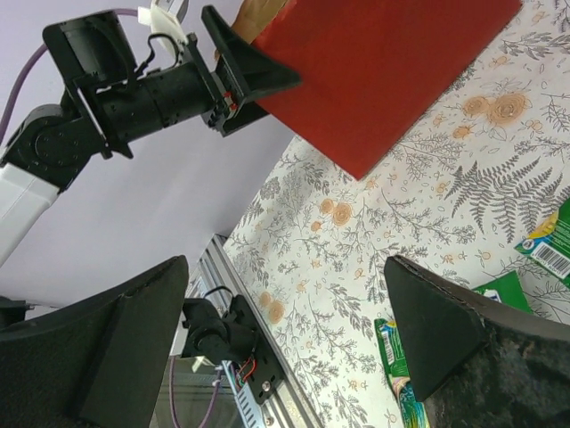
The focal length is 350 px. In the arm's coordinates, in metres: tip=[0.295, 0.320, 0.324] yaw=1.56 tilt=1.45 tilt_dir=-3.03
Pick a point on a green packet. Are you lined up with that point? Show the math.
Green packet: pixel (547, 245)
Where the gripper would land if lowered straight down: (515, 349)
Error right in the image ≈ 0.059 m
Error up in the image ≈ 0.086 m
Image right, in the arm's axes = (cos(yaw), sin(yaw)) = (cos(1.56), sin(1.56)) = (0.011, 1.000)
Image up, in the arm's axes = (-sin(yaw), cos(yaw)) = (-1.000, 0.011)
Move = error right × image right + error up × image up = 0.059 × (0.011, 1.000) + 0.086 × (-1.000, 0.011) = (-0.085, 0.060) m
New position = tip + move = (0.295, 0.320) + (-0.085, 0.060) = (0.210, 0.380) m
Length of the move = √((-0.085)² + 0.060²) = 0.104 m
Lined up (within 0.02 m)? 0.104 ≥ 0.02, so no
